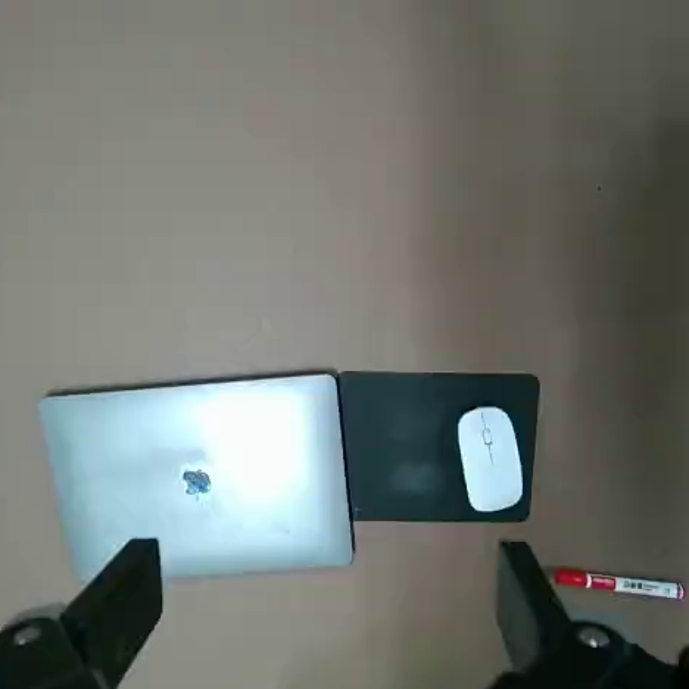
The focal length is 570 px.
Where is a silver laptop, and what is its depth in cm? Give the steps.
Location: (224, 471)
Opposite edges: (57, 492), (343, 468)
Span in the image = √((343 - 57)² + (492 - 468)²) = 287 px
Real span ≈ 30.4 cm
Distance from the camera = focal length × real span / span in the image = 570 × 30.4 / 287 = 60.4 cm
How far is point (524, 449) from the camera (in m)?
0.599
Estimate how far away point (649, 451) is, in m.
0.602
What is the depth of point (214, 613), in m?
0.637
